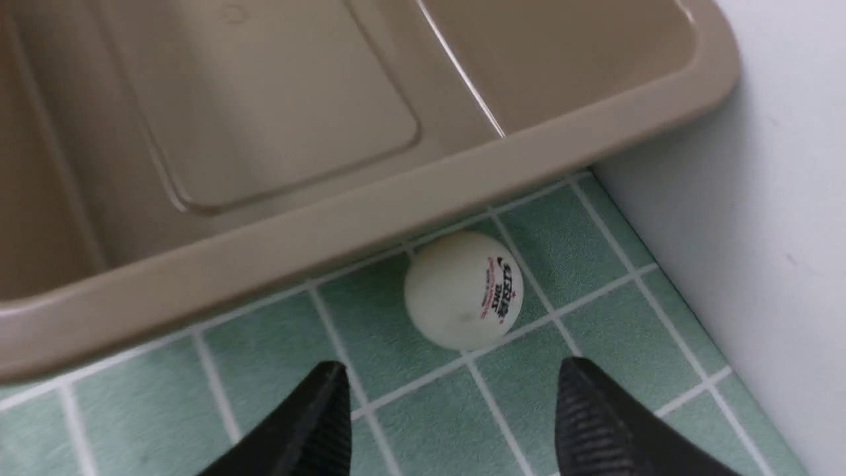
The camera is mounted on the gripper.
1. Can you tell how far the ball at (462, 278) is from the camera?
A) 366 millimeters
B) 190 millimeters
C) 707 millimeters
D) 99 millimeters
B) 190 millimeters
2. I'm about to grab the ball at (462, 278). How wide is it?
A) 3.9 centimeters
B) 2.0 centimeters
A) 3.9 centimeters
